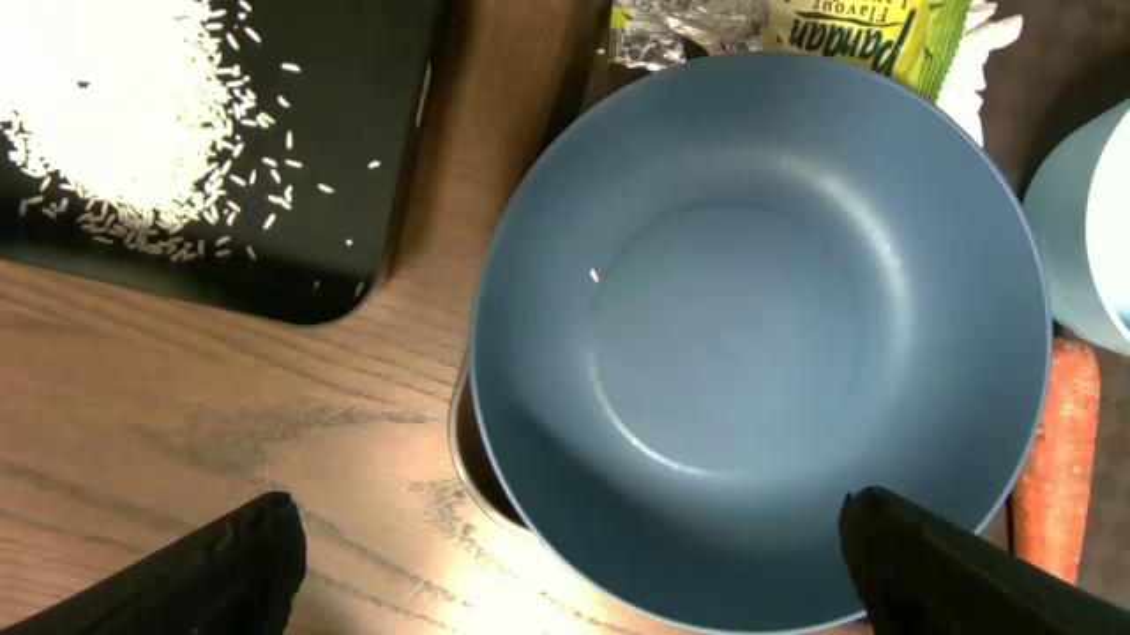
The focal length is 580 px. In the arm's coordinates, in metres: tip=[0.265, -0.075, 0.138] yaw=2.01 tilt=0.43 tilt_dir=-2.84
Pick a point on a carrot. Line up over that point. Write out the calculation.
Carrot: at (1053, 485)
Spot straight below the gripper: (546, 392)
Gap right in the picture: about 0.205 m
Gap up in the picture: about -0.038 m
Picture right, in the arm's axes = (cos(yaw), sin(yaw)) = (cos(2.01), sin(2.01)) = (-0.425, 0.905)
Picture up, in the arm's axes = (-sin(yaw), cos(yaw)) = (-0.905, -0.425)
Move = gap right * picture right + gap up * picture up = 0.205 * (-0.425, 0.905) + (-0.038) * (-0.905, -0.425) = (-0.053, 0.202) m
Goal = tip + move = (0.265, -0.075) + (-0.053, 0.202) = (0.212, 0.127) m
Distance to move = sqrt((-0.053)^2 + 0.202^2) = 0.209 m
Lined up before the move (within 0.02 m)? 0.209 >= 0.02, so no
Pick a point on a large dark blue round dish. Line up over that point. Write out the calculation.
Large dark blue round dish: at (763, 334)
Spot straight below the gripper: (546, 392)
Gap right in the picture: about 0.091 m
Gap up in the picture: about 0.022 m
Picture right, in the arm's axes = (cos(yaw), sin(yaw)) = (cos(2.01), sin(2.01)) = (-0.425, 0.905)
Picture up, in the arm's axes = (-sin(yaw), cos(yaw)) = (-0.905, -0.425)
Move = gap right * picture right + gap up * picture up = 0.091 * (-0.425, 0.905) + 0.022 * (-0.905, -0.425) = (-0.059, 0.073) m
Goal = tip + move = (0.265, -0.075) + (-0.059, 0.073) = (0.206, -0.002) m
Distance to move = sqrt((-0.059)^2 + 0.073^2) = 0.094 m
Lined up before the move (within 0.02 m)? 0.094 >= 0.02, so no
